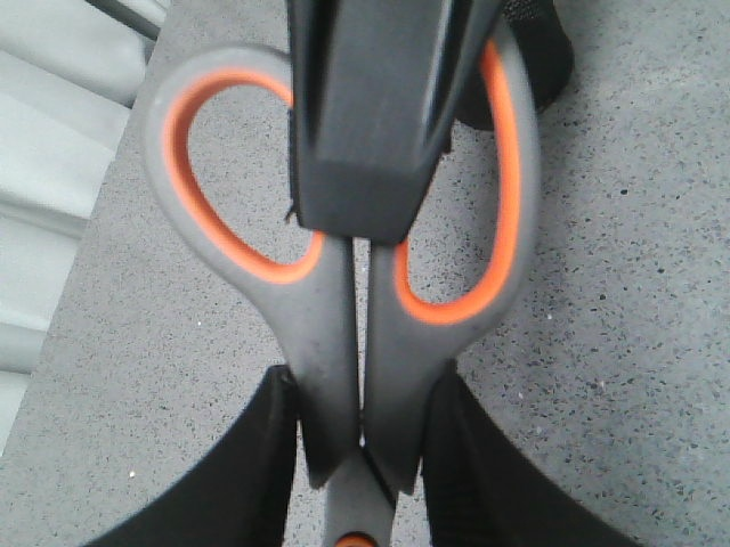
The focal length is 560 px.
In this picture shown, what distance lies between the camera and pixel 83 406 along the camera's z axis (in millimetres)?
463

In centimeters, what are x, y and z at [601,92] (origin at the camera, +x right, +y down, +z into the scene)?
(13.5, -9.1, 32.5)

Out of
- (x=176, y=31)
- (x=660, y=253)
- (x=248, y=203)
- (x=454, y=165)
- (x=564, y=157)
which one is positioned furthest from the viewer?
(x=176, y=31)

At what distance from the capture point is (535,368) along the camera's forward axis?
291 mm

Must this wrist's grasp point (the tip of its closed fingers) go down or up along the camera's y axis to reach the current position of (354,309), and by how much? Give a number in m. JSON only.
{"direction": "up", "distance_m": 0.022}

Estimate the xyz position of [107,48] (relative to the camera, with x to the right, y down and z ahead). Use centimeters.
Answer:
(-28.3, -22.3, 62.3)

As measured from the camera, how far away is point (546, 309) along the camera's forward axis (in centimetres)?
29.9

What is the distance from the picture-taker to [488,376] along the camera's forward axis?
30.2 cm

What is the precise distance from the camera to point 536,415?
0.283 meters

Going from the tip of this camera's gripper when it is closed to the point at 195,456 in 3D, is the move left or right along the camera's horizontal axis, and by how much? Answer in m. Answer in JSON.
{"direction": "left", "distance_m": 0.115}

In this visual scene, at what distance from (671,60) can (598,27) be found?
49 mm

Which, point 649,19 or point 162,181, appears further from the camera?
point 649,19

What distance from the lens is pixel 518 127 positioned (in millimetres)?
94

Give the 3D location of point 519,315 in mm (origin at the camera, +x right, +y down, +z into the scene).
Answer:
(83, 35, 305)

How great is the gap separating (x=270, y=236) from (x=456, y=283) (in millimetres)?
160

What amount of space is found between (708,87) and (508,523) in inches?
12.06

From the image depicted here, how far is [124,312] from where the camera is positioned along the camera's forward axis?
48.1cm

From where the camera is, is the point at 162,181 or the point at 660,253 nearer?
the point at 162,181

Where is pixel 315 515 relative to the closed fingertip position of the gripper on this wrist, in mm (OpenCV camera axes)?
(-28, 119, 209)

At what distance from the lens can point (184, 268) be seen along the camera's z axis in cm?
46.4

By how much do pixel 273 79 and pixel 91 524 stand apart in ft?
1.417

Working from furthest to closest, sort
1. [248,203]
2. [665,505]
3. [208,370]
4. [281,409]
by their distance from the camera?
[248,203], [208,370], [665,505], [281,409]

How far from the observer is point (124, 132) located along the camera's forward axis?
58.6cm

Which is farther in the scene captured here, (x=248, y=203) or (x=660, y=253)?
(x=248, y=203)

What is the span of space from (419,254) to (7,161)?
15.46 inches

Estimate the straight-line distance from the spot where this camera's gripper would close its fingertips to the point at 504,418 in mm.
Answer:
195

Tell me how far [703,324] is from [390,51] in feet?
0.763
